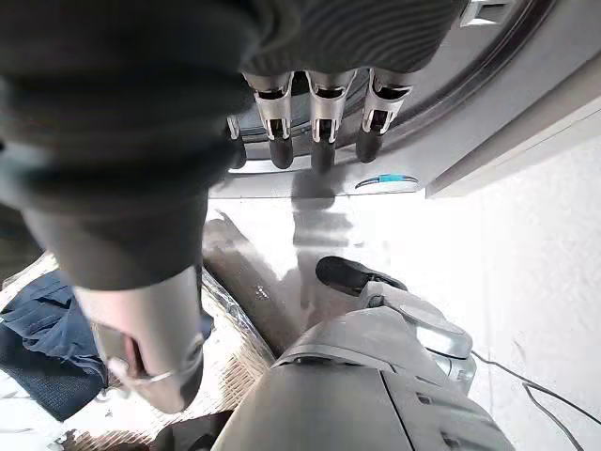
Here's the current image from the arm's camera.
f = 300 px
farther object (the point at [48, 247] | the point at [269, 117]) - The point at [269, 117]
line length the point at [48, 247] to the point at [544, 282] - 730 millimetres
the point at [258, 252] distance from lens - 636 millimetres
